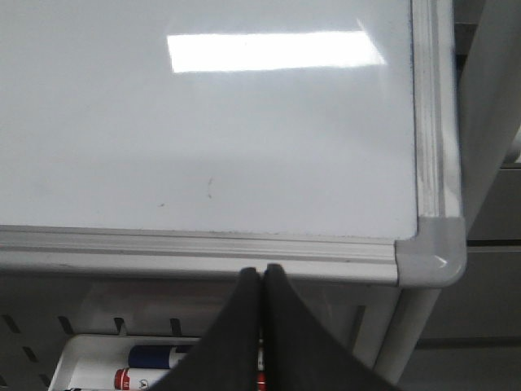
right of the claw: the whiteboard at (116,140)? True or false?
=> False.
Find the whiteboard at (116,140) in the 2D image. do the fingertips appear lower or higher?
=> Lower.
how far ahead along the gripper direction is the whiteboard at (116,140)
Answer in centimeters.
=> Roughly 9.6 centimeters.
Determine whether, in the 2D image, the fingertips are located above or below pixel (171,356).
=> Above.
